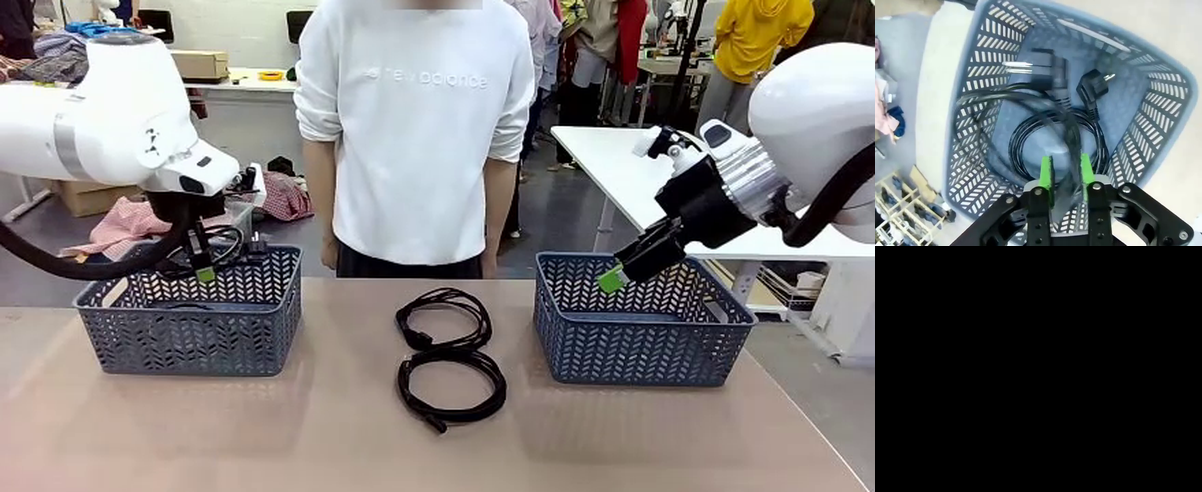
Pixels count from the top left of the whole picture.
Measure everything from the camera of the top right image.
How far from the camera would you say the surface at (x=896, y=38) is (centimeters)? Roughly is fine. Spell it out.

one hundred forty-eight centimetres

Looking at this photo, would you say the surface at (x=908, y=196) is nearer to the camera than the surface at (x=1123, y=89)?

no

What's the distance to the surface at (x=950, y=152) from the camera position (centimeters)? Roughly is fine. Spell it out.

twenty-three centimetres

